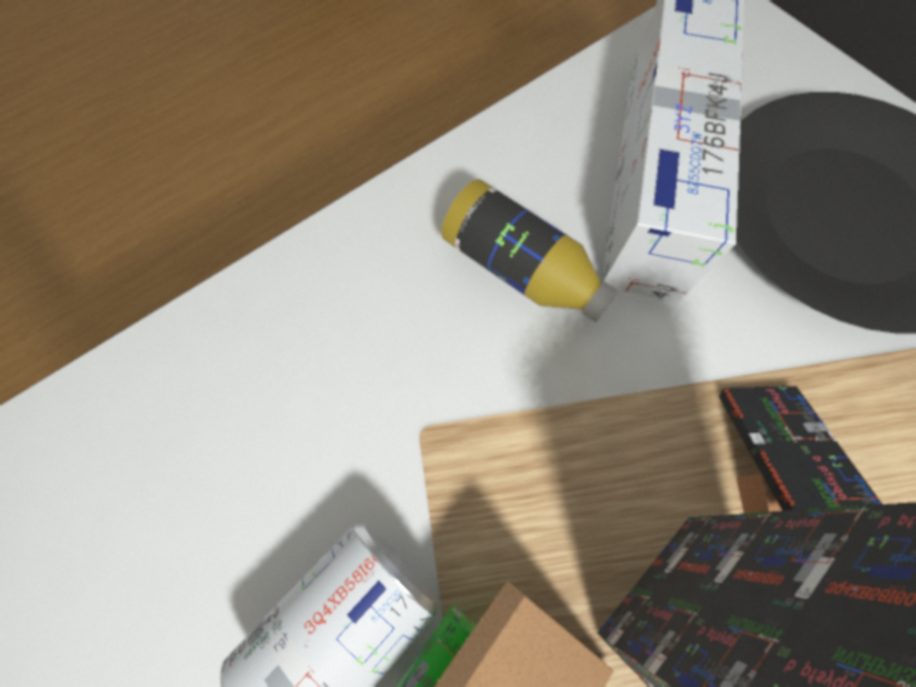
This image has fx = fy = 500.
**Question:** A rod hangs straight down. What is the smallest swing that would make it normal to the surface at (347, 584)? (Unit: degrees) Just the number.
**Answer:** 19

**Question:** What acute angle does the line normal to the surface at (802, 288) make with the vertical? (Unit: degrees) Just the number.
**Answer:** 20

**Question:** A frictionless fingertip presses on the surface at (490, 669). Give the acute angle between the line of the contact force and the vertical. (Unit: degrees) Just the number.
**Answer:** 45

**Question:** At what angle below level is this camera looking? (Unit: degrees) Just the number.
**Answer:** 69

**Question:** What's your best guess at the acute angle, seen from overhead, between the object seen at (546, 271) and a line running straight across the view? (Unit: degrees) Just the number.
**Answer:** 38

